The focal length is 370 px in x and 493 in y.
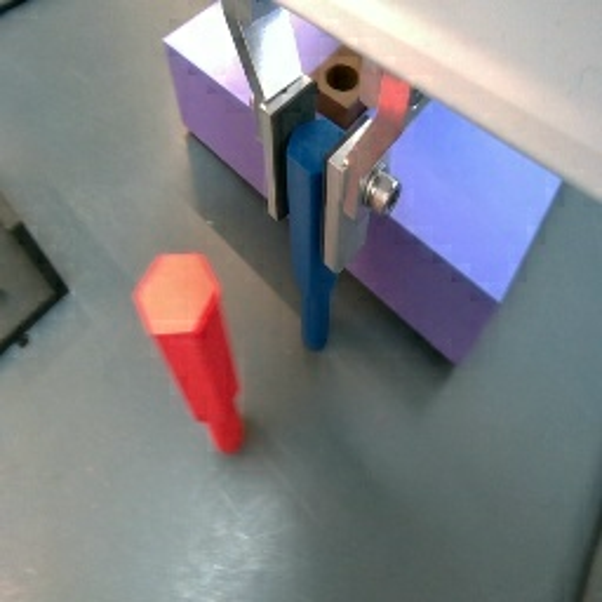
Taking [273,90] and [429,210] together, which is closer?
[273,90]

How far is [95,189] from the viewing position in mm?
257

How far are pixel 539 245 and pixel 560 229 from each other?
0.021 m

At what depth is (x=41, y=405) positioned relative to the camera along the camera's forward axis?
0.632ft

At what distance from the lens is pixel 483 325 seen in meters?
0.167

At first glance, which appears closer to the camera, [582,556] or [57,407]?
[582,556]

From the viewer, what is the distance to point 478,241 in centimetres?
16.7

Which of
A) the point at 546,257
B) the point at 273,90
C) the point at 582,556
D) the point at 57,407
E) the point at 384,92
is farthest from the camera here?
the point at 546,257

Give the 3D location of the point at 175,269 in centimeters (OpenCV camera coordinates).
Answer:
(-3.4, -0.7, 10.5)

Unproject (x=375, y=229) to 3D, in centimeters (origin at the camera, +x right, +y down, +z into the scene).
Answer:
(4.1, -2.7, 18.5)

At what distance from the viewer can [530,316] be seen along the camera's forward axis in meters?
0.215

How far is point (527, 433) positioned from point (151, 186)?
257mm

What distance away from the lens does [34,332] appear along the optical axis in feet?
0.690

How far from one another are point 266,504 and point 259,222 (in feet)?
0.434

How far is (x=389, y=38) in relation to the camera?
7.2 centimetres

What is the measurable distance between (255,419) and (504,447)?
127 millimetres

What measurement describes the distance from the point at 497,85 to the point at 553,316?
19.6 centimetres

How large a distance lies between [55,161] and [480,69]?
297 millimetres

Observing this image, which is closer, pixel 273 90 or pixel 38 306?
pixel 273 90

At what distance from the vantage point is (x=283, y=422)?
189 mm

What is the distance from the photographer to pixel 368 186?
0.117m

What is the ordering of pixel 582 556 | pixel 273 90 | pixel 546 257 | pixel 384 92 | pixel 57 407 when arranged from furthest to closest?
pixel 546 257 > pixel 57 407 > pixel 582 556 > pixel 273 90 > pixel 384 92

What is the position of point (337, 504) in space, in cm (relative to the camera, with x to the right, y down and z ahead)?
(2.0, 7.3, 17.3)
